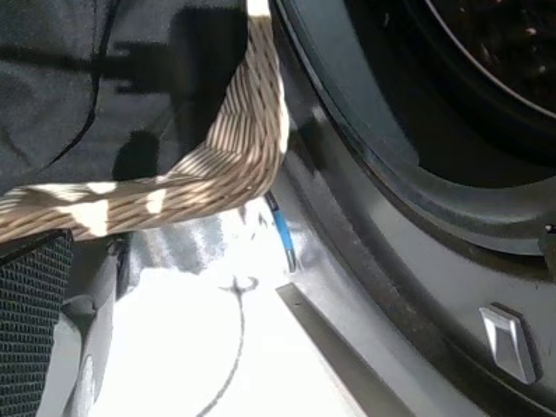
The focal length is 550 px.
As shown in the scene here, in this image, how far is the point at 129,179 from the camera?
26.2cm

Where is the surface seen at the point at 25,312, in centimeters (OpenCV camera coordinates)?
(-4.1, 1.7, 8.8)

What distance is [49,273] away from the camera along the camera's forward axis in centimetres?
9.8

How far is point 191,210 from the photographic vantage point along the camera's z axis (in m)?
0.26

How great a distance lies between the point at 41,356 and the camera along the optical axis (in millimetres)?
94

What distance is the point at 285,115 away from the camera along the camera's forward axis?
261 mm

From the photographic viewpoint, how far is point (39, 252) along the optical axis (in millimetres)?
94

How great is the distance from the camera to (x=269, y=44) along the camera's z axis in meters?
0.25

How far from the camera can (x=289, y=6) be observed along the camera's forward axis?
11.05 inches

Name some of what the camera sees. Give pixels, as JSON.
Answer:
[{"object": "black cloth", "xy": [25, 35]}]
